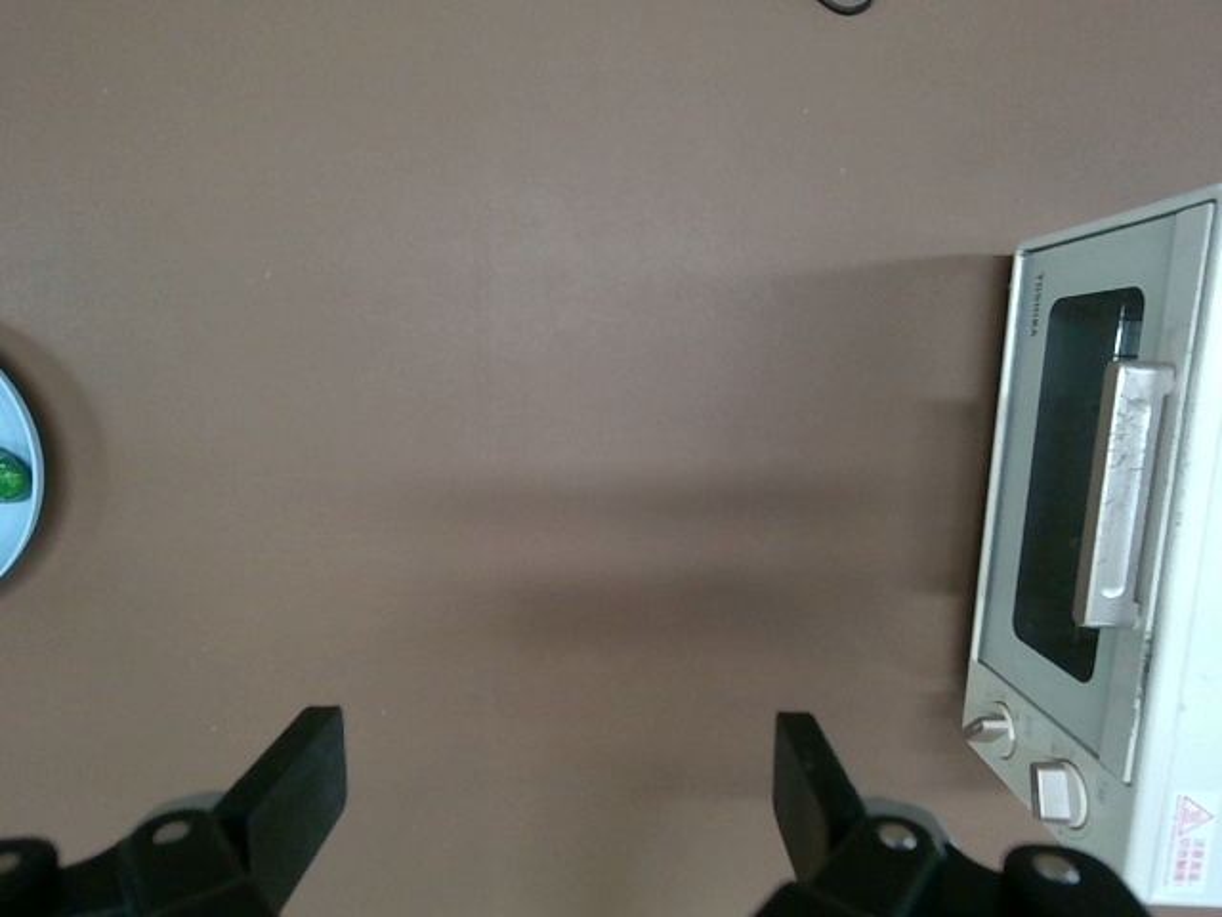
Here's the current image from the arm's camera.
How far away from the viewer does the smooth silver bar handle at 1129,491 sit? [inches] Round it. It's about 14 inches away.
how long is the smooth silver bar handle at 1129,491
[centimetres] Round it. Somewhere around 13 centimetres.
